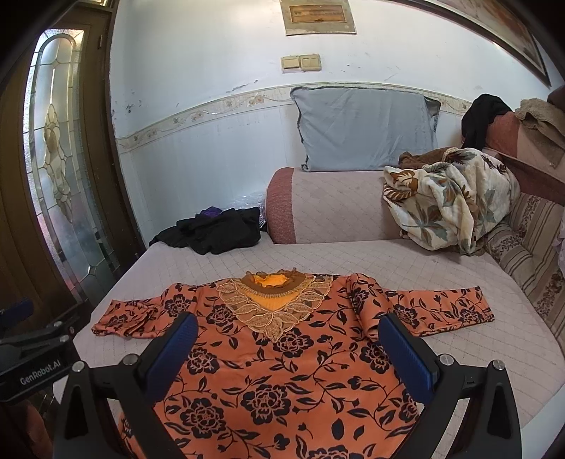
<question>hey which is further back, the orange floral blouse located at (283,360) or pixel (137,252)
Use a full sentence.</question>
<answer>For the orange floral blouse located at (283,360) versus pixel (137,252), the deeper object is pixel (137,252).</answer>
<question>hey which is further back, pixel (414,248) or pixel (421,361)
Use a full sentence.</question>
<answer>For pixel (414,248) versus pixel (421,361), the deeper object is pixel (414,248).</answer>
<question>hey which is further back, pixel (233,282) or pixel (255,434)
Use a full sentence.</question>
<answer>For pixel (233,282) versus pixel (255,434), the deeper object is pixel (233,282).</answer>
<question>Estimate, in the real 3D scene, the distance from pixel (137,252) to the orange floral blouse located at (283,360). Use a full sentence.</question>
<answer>The distance of pixel (137,252) from the orange floral blouse located at (283,360) is about 1.121 m.</answer>
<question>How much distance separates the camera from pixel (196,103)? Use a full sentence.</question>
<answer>From the lens, pixel (196,103) is about 0.795 m away.</answer>
